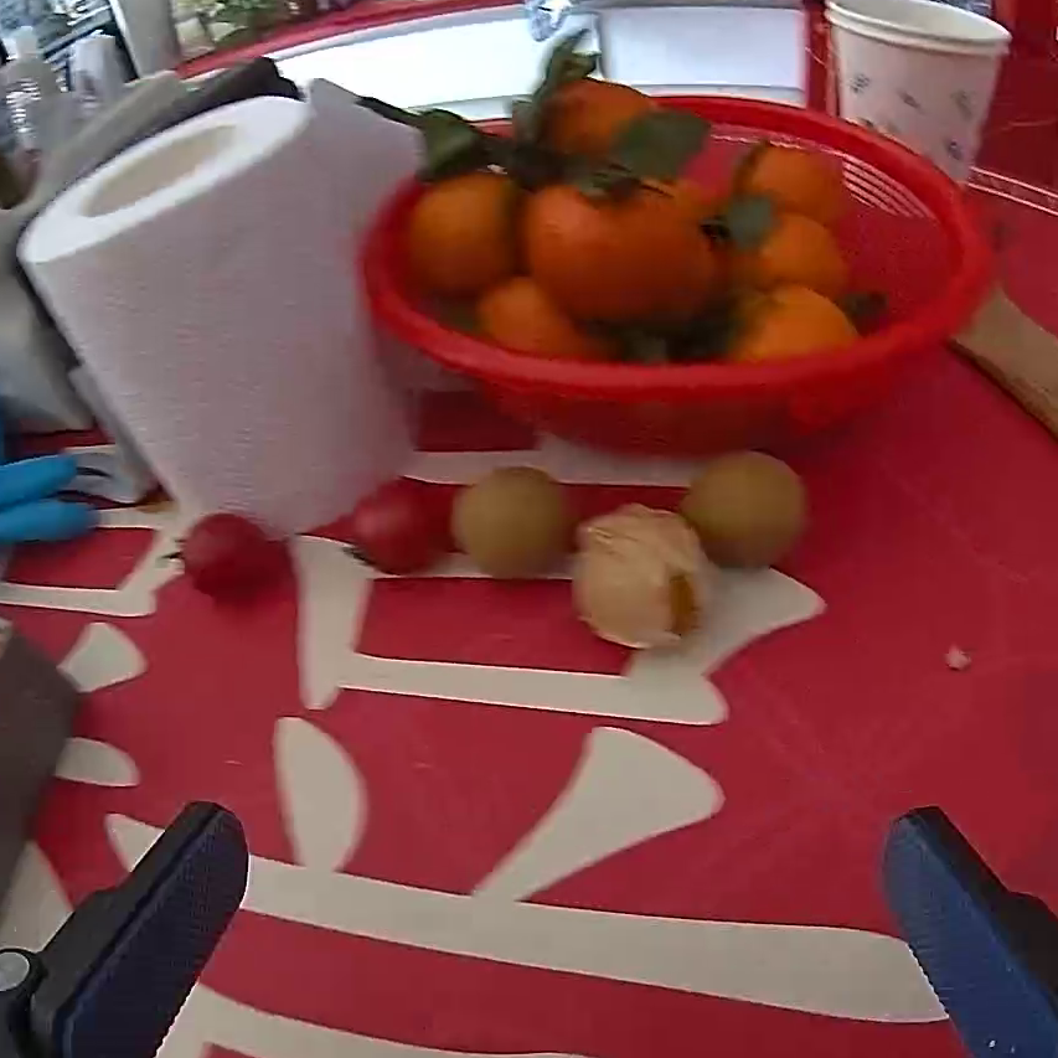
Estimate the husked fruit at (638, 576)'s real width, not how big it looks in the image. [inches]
It's about 1 in across.
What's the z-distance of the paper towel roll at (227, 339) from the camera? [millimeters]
Somewhere near 149 mm.
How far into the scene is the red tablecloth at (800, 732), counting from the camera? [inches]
6 in from the camera.
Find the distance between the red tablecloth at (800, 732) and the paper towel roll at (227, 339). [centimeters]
Around 15 cm.
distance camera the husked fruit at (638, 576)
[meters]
Close to 0.15 m.
